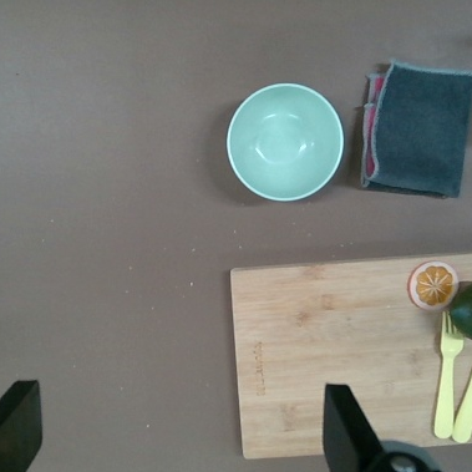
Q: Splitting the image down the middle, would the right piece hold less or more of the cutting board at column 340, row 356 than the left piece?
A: More.
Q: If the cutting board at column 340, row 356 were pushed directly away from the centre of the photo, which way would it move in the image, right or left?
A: Right.
